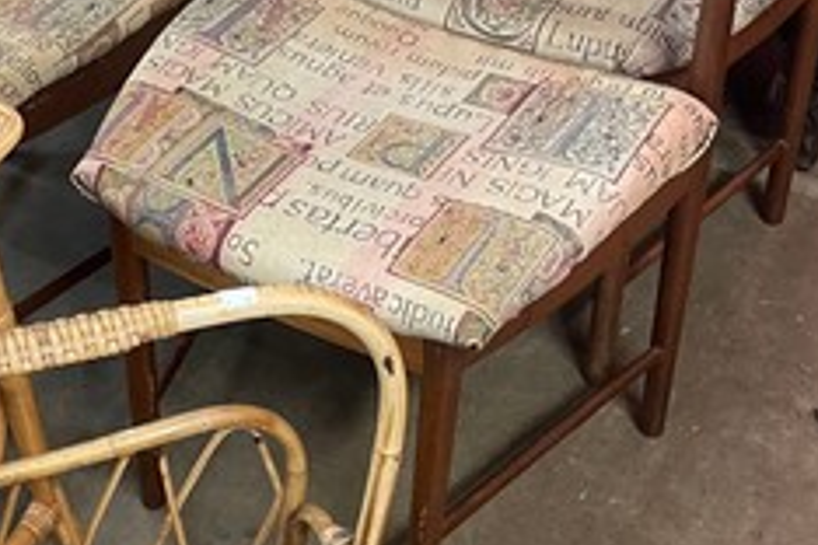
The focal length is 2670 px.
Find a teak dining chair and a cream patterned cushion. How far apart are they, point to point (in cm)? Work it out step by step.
Teak dining chair: pixel (438, 106), depth: about 198.7 cm
Cream patterned cushion: pixel (375, 155), depth: about 194.7 cm
Difference in the image plane: about 6.4 cm
Depth difference = 198.7 - 194.7 = 4.0 cm
Distance = sqrt(difference in the image plane^2 + depth difference^2) = sqrt(6.4^2 + 4.0^2) = 7.5 cm
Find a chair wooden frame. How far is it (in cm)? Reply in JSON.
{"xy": [582, 281], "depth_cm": 197.5}
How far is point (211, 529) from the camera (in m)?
2.198
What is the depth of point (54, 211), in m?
2.543
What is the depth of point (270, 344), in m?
2.359
